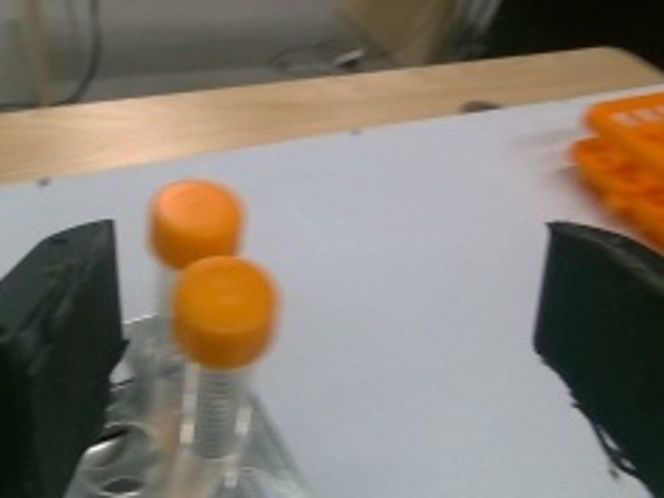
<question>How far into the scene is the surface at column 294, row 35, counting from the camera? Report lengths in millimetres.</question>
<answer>2045 mm.</answer>
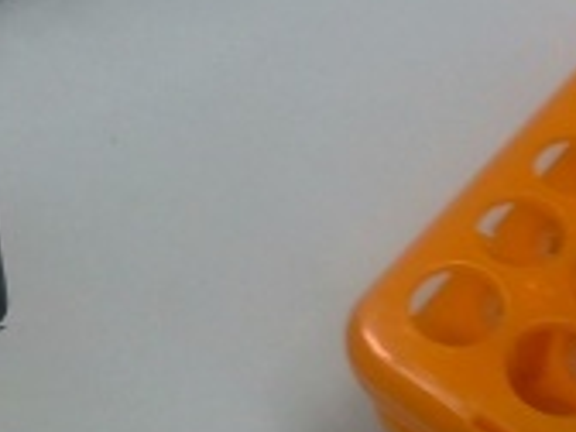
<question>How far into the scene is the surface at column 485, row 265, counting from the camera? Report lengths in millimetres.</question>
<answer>151 mm.</answer>
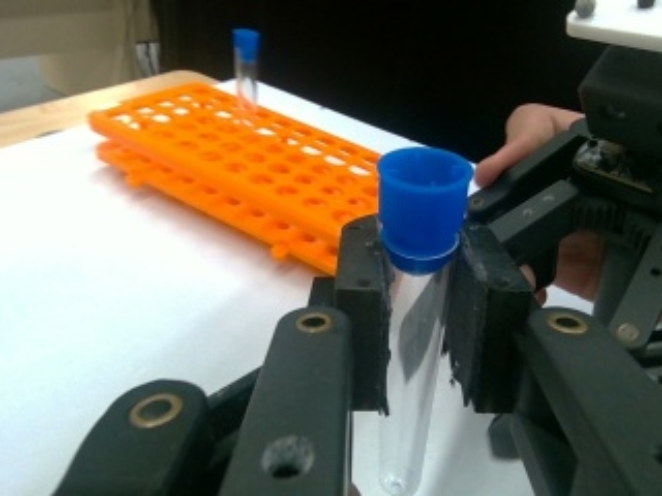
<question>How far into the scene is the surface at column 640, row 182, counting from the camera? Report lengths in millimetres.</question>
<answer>137 mm.</answer>
